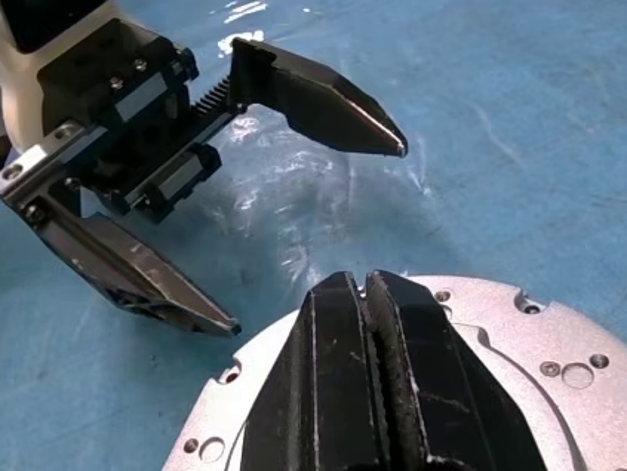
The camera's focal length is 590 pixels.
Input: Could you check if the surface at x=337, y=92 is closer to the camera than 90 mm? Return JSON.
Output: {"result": false}
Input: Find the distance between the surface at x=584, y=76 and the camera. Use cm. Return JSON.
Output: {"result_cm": 25.3}
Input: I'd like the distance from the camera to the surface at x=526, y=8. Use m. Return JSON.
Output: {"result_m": 0.312}
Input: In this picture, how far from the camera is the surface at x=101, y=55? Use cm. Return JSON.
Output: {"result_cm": 18.5}
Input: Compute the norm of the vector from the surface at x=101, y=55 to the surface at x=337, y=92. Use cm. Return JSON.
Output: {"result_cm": 7.8}
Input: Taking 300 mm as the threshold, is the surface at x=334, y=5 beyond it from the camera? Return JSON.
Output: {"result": true}
